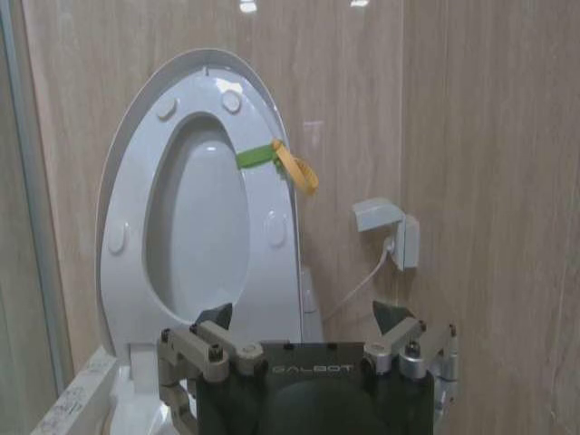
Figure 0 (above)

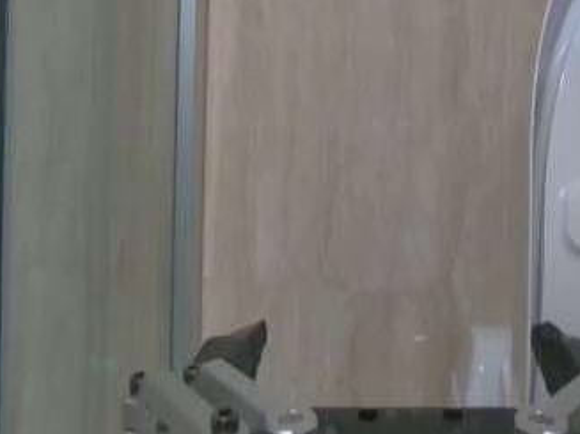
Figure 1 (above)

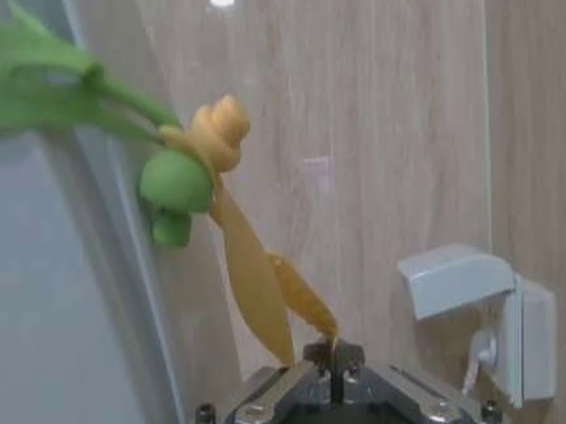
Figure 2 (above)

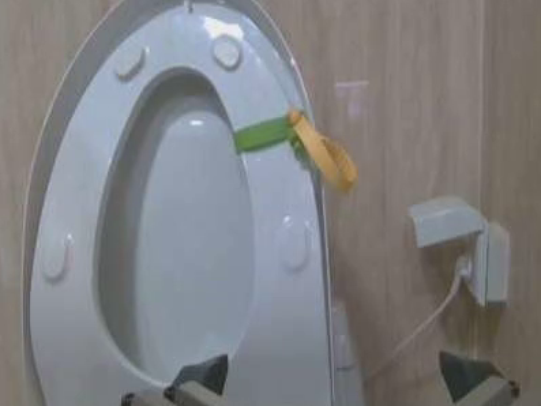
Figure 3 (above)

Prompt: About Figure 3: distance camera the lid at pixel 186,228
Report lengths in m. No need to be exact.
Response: Approximately 0.61 metres.

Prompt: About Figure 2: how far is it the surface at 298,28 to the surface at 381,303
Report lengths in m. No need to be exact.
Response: Approximately 0.28 metres.

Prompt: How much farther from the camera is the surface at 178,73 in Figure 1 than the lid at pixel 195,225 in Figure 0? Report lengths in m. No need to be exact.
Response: 0.21 metres.

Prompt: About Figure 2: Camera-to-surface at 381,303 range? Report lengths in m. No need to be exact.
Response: Approximately 0.52 metres.

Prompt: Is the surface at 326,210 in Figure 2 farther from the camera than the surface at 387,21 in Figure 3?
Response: No.

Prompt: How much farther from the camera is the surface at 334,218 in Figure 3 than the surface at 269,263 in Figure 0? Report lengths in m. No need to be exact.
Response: 0.36 metres.

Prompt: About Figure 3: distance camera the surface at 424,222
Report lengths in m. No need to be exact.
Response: Approximately 0.71 metres.

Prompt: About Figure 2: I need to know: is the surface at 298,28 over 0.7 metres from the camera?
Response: No.

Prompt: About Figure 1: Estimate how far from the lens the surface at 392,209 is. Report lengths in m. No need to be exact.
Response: Approximately 0.82 metres.

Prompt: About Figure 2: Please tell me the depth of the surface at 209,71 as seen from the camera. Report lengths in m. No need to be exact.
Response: Approximately 0.53 metres.

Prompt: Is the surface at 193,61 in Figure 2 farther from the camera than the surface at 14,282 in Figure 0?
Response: No.

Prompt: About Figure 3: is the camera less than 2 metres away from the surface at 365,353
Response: Yes.

